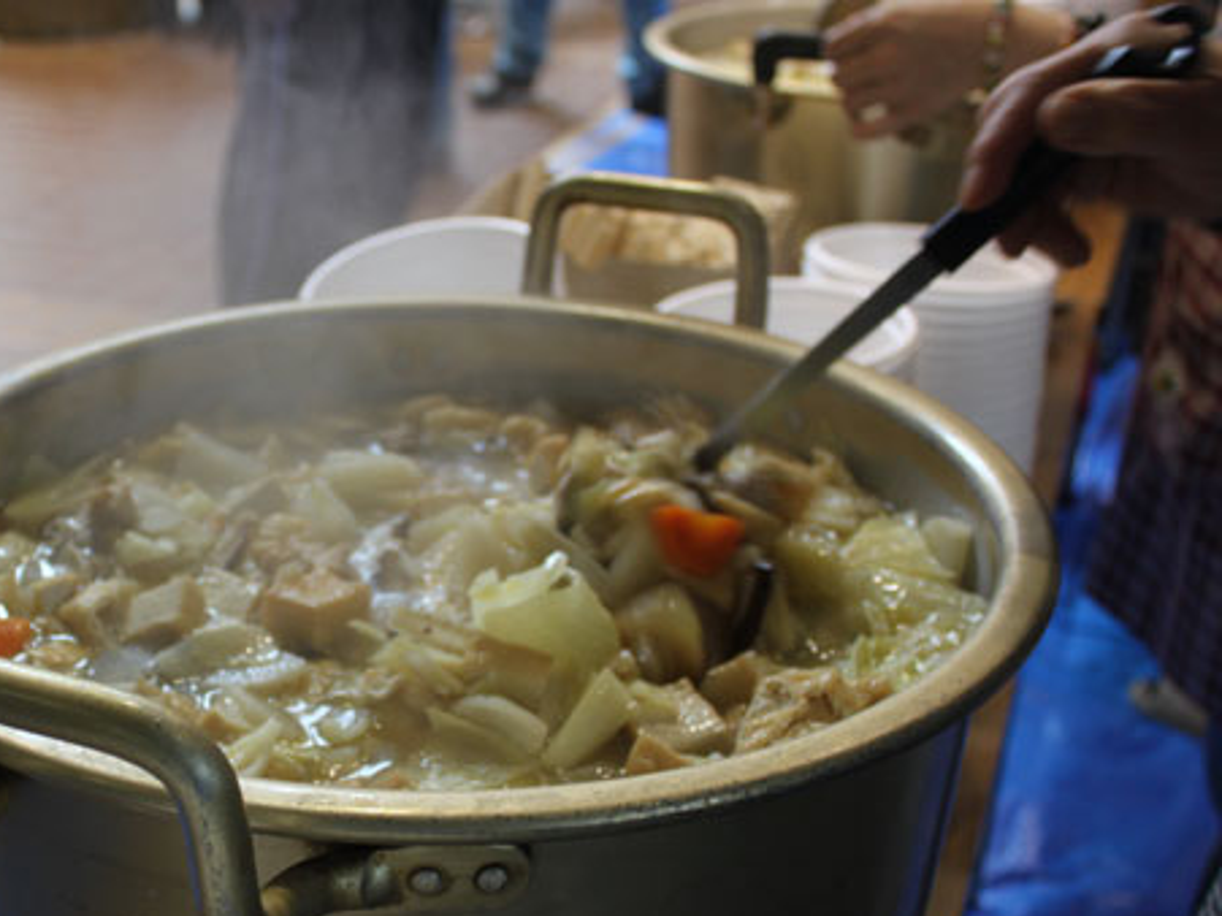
The object referred to as the meat piece @ (800,705) is roughly 5.5 cm long.
The meat piece @ (800,705) and the pot rim @ (483,808) differ in depth, and the closer of them is the pot rim.
The photo places the white plastic container @ (811,318) at a depth of 115.0 cm.
The range from the camera to the cabbage piece @ (548,613) is 81.5 cm.
In real life, the white plastic container @ (811,318) is about 13.6 cm long.
